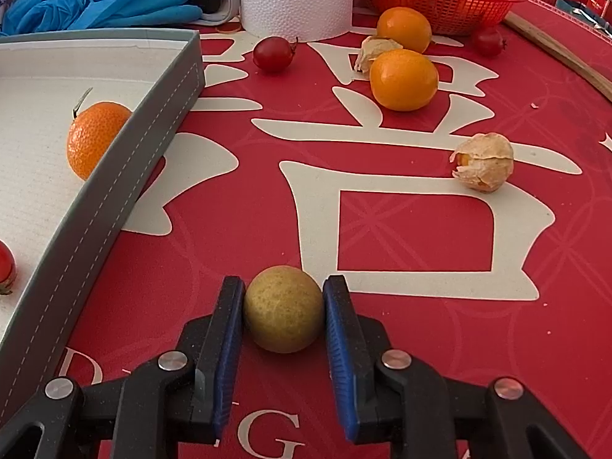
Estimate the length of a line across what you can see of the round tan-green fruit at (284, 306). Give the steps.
Real span ≈ 2.7 cm
Endpoints: (284, 265), (284, 353)
Span in pixels = 353 − 265 = 88 px
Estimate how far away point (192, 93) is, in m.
0.19
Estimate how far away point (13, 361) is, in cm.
8.4
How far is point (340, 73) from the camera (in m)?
0.22
